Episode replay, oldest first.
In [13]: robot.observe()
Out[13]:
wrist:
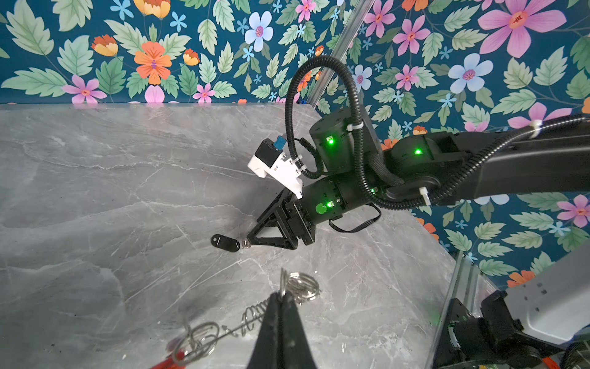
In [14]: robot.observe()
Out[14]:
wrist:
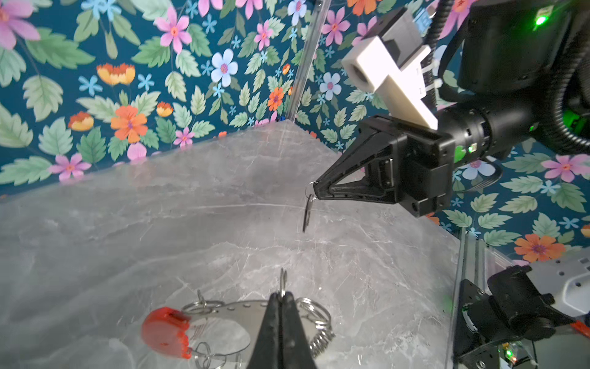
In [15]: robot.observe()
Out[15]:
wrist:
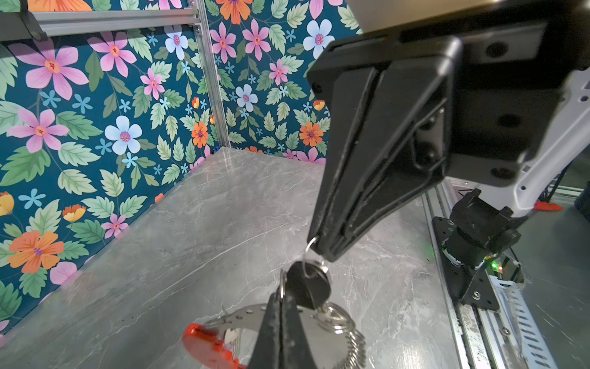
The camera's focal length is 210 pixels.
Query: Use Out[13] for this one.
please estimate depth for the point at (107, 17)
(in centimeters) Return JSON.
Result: {"value_cm": 35.5}
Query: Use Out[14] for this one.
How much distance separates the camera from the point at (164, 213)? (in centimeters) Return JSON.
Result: {"value_cm": 41.8}
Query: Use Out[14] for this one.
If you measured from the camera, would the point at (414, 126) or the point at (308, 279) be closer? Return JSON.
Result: {"value": "point at (414, 126)"}
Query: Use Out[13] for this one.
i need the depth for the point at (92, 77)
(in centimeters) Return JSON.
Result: {"value_cm": 39.7}
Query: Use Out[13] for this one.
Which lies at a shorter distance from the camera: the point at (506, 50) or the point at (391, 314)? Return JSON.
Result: {"value": "point at (391, 314)"}
